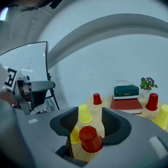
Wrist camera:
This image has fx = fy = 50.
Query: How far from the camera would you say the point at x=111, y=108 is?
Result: approximately 222 mm
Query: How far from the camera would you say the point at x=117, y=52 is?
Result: approximately 349 mm
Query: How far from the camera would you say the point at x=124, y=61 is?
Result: approximately 333 mm
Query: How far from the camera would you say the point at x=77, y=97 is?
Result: approximately 664 mm
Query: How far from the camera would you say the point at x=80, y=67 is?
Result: approximately 567 mm
